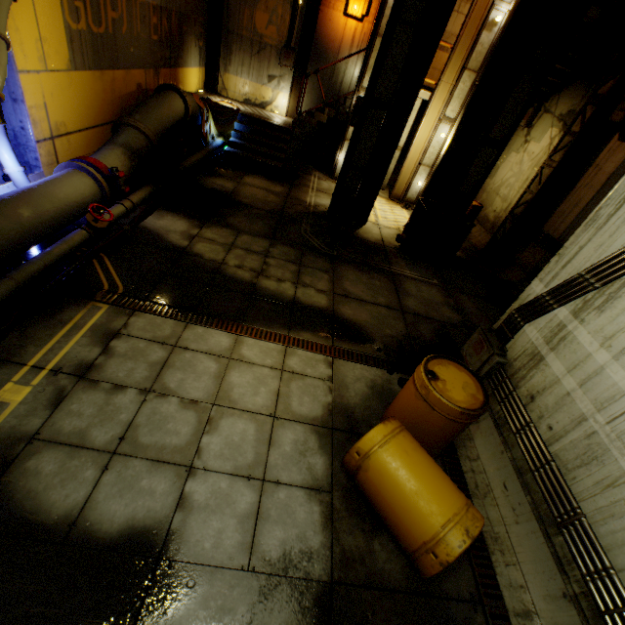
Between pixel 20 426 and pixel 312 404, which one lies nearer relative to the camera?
pixel 20 426

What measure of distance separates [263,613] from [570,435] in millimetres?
3329

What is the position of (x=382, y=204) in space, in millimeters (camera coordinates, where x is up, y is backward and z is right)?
(4049, -11727, 2620)

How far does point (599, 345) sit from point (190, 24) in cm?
1404

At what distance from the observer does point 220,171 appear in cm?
973

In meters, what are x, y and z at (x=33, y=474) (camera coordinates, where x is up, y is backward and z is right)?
(-1.44, -2.79, -2.49)

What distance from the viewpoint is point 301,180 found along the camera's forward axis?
1128cm

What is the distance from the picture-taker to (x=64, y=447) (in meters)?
3.00

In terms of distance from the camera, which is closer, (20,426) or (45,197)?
(20,426)

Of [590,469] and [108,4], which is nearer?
[590,469]

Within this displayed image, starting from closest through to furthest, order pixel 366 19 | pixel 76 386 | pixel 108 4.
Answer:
1. pixel 76 386
2. pixel 108 4
3. pixel 366 19

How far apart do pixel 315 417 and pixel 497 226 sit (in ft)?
33.3

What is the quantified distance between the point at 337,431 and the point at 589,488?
2496 millimetres

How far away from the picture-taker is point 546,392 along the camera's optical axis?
3582mm

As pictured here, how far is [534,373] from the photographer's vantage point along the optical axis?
3.79m

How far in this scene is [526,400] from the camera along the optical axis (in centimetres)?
380

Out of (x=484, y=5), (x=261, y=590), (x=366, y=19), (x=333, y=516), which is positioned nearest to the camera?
(x=261, y=590)

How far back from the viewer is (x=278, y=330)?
5043 millimetres

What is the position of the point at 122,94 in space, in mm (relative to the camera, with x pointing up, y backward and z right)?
(5440, -7789, -4734)

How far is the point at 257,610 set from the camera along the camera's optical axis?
252cm

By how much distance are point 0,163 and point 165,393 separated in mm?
5654

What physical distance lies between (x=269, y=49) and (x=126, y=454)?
14684mm

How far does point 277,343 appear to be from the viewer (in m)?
4.80
